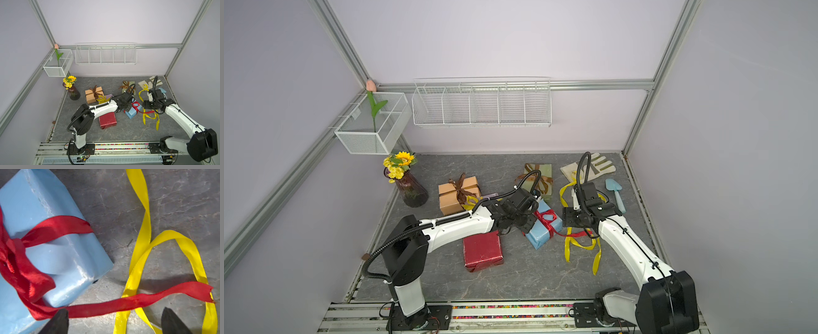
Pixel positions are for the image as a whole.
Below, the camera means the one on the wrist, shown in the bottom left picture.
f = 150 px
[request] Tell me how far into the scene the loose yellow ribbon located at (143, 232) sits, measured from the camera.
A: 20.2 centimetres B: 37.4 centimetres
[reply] A: 20.2 centimetres
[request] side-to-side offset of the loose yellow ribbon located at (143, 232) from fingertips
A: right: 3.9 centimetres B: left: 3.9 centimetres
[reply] A: right: 3.9 centimetres
